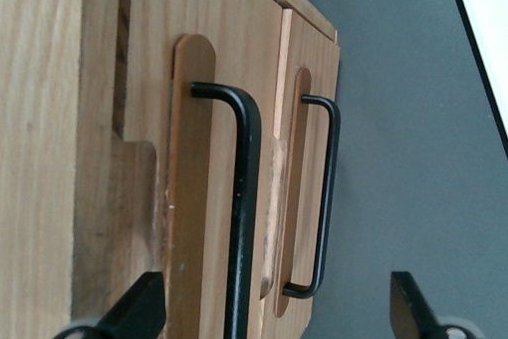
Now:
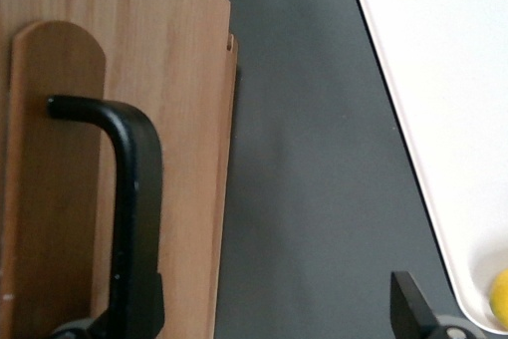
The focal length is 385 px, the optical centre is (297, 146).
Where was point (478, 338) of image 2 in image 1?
on the gripper
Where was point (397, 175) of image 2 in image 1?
[492, 159]
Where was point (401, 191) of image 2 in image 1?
[496, 173]
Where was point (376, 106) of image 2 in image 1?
[472, 95]
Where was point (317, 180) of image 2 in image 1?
[414, 163]
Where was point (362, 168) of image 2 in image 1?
[458, 151]
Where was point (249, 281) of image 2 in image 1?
[346, 254]
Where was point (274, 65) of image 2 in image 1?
[373, 58]
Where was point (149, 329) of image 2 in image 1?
on the gripper
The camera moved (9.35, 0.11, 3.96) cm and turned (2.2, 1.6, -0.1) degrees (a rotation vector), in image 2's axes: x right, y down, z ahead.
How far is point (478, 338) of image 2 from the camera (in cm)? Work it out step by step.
Same point in image 1: it moves with the camera, so can't triangulate
Depth by eye ~ 9.4 cm
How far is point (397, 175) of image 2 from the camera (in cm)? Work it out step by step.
Same point in image 1: (492, 159)
Lens distortion: small
Corrected for the turn = (492, 159) rotated by (-2.2, -1.6, 0.1) degrees = (479, 174)
Disparity in x = 479 - 397 = 82 px
Pixels from centre = 479 - 297 = 182 px
Depth = (focal length * move right - pixels from centre * move ahead) / disparity = (385 * 9.35 - 182 * 3.96) / 82 = (3599.75 - 720.72) / 82 = 2879.03 / 82 = 35.1 cm
